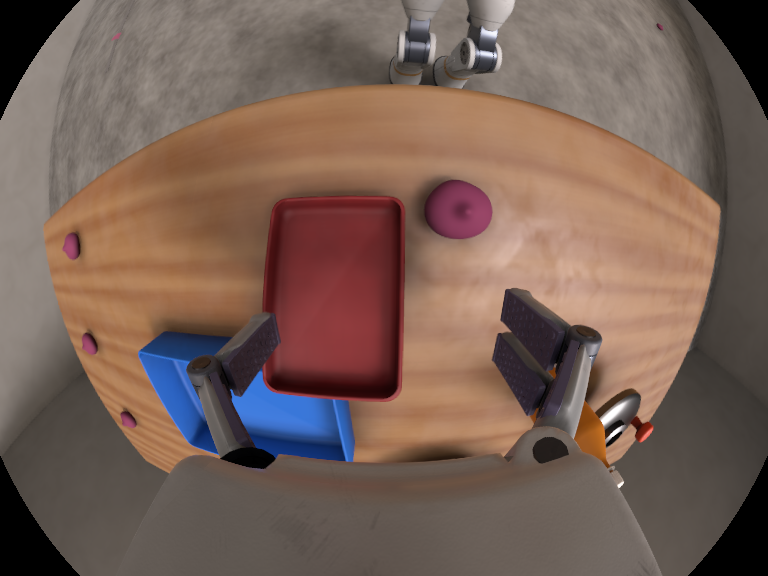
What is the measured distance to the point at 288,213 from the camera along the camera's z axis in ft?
0.551

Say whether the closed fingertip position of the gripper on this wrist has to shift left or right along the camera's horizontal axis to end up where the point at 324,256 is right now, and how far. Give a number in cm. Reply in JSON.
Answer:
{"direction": "left", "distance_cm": 4.3}

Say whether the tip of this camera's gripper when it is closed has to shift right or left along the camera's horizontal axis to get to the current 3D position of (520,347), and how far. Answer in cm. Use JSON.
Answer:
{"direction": "right", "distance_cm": 6.6}

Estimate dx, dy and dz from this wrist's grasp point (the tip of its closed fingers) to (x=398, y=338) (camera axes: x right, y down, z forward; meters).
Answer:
(0.006, 0.009, 0.019)

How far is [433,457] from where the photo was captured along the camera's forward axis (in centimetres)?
27.2

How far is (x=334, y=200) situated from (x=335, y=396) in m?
0.125

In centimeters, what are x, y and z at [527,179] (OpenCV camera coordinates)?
(11.3, -8.5, 16.3)

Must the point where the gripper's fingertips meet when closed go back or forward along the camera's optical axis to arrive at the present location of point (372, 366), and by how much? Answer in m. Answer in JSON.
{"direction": "forward", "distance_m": 0.031}

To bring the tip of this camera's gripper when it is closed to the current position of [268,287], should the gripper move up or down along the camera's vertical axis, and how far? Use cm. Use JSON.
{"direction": "up", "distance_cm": 2.2}

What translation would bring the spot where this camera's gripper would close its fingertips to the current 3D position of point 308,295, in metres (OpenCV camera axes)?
(-0.053, -0.016, 0.035)

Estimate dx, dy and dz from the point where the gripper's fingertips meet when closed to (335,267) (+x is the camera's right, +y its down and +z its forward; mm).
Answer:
(-35, -35, 37)

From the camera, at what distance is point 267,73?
717 mm

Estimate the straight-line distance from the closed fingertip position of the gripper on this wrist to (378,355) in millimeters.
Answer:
40

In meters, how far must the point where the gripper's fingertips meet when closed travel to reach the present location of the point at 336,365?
0.055

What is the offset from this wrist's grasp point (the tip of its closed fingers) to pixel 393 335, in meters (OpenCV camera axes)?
(0.004, 0.009, 0.032)

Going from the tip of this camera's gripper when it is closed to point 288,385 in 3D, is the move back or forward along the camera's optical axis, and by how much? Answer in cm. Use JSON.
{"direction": "forward", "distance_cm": 2.5}

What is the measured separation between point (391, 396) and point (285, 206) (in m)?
0.145

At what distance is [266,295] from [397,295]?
0.277 ft

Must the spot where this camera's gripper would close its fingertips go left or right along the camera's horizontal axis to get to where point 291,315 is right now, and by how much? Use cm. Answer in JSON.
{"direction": "left", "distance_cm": 6.5}

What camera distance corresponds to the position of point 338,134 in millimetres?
155
